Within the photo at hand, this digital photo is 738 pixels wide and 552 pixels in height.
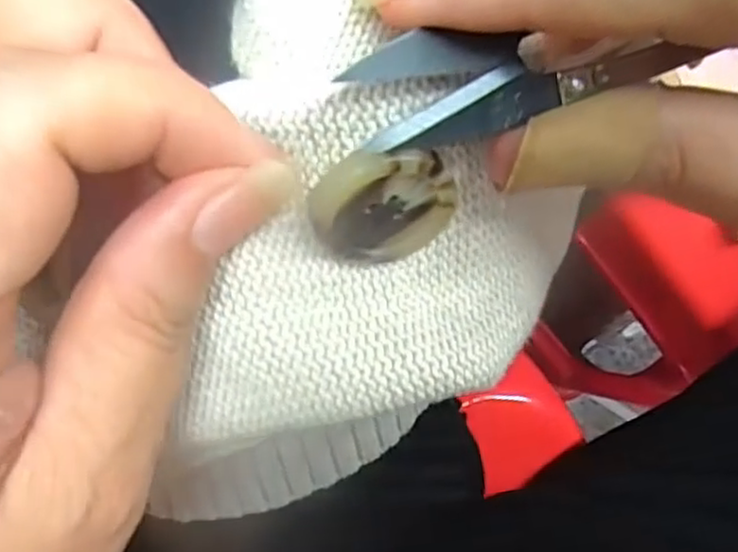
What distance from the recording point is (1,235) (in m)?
0.086

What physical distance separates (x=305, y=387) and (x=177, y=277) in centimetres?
3.4

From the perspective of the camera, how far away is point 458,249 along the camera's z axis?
0.467 feet

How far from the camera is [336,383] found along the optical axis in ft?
0.432

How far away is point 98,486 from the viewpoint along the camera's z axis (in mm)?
107

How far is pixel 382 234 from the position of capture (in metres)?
0.132

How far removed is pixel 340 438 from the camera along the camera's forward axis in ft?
0.669

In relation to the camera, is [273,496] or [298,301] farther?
[273,496]

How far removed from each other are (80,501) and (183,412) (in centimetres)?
3.2

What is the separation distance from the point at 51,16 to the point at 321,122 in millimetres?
44

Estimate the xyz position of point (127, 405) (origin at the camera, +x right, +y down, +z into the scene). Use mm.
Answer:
(-37, 20, 109)

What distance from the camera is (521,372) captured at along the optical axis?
506mm

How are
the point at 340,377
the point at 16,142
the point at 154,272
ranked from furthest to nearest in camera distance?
the point at 340,377
the point at 154,272
the point at 16,142

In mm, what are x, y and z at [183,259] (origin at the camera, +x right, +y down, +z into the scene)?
(-29, -3, 111)

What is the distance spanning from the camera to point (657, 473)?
1.265 ft

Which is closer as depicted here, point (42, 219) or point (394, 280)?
point (42, 219)

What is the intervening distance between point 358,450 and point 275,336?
94mm

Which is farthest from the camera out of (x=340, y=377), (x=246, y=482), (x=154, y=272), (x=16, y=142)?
(x=246, y=482)

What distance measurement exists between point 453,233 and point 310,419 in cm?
4.5

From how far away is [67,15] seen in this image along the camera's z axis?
4.09 inches

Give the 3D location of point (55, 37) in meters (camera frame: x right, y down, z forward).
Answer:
(-0.045, -0.034, 0.103)

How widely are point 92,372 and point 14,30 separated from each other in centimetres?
4.9
